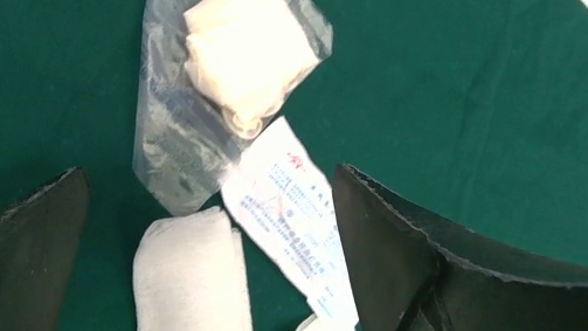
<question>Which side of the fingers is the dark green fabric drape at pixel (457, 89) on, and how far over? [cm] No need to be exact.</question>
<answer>16 centimetres right, approximately.</answer>
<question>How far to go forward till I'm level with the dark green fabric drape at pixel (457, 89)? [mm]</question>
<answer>122 millimetres from the fingertips.</answer>
